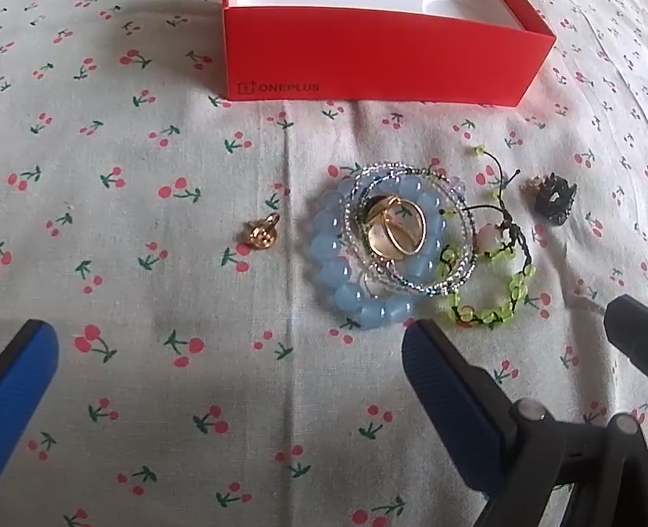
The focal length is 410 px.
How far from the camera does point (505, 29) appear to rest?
16.5cm

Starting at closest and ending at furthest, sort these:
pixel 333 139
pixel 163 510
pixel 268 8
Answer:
pixel 163 510, pixel 268 8, pixel 333 139

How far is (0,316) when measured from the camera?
133mm

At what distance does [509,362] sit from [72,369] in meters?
0.17

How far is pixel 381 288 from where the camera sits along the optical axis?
0.17 meters

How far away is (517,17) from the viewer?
0.20 meters

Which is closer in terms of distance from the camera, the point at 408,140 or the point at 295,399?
the point at 295,399

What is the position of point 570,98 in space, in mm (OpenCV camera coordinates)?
(177, -101, 228)

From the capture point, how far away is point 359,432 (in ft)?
0.46

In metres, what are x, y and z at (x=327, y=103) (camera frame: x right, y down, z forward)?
(0.004, -0.082, 0.201)

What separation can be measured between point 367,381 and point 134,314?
9.3 cm

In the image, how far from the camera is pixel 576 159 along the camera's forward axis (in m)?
0.21

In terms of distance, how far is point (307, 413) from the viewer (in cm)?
14.0

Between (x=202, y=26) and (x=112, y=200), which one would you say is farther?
(x=202, y=26)

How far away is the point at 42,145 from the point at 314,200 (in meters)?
0.14

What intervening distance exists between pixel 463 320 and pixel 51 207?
187mm

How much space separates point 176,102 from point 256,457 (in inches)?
6.42

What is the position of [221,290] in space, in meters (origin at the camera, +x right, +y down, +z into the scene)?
(-0.039, 0.011, 0.155)

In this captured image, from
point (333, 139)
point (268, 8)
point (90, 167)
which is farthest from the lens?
point (333, 139)

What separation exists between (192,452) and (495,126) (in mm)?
214

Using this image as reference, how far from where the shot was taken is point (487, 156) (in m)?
0.20

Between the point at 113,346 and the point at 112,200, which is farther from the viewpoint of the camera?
the point at 112,200

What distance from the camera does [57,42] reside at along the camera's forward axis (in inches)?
7.21
